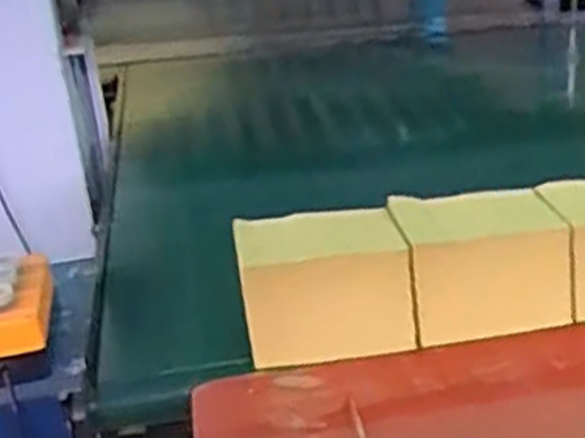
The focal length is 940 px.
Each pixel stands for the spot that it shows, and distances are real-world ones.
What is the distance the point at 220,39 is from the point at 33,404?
1427mm

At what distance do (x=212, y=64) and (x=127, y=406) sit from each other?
4.380ft

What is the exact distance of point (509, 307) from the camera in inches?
36.49

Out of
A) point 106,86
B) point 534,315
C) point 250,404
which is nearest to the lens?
point 250,404

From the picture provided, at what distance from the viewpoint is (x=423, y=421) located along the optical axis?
31.82 inches

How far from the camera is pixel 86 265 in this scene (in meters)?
1.045

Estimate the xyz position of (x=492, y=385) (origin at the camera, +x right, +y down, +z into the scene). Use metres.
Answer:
(0.183, 0.154, 0.847)

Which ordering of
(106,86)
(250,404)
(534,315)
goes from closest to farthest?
(250,404)
(534,315)
(106,86)

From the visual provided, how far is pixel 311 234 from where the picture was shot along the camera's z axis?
3.188 ft

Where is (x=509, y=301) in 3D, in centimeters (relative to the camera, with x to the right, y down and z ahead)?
(21.7, 8.3, 92.4)

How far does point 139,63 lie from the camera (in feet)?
6.886

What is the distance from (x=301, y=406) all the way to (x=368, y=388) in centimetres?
6.7

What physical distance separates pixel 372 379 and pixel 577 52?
5.524 feet

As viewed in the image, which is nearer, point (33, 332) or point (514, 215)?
point (33, 332)

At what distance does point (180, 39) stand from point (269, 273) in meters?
1.282

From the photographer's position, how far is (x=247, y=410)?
842mm

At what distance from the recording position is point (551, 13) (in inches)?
101.78

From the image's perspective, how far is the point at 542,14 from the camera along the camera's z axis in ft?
8.502

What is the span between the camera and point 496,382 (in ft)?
2.787

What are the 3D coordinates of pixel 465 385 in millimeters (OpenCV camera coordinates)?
(159, 154, 848)

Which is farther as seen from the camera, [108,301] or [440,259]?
[108,301]

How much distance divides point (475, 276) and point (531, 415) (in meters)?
0.164

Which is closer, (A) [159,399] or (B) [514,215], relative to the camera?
(A) [159,399]
